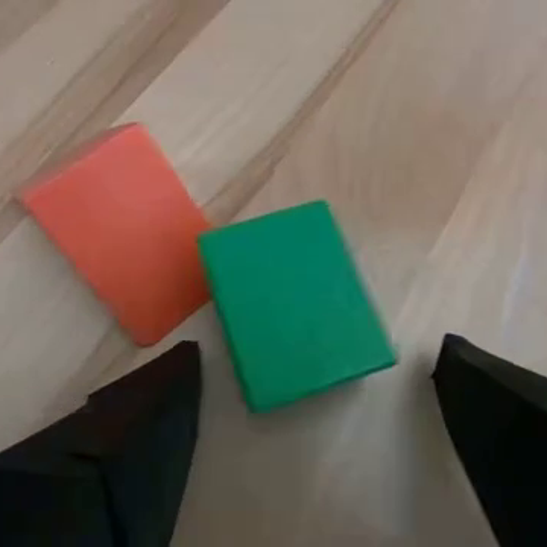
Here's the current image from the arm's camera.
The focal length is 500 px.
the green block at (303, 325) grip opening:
3 centimeters
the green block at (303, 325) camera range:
9 centimeters
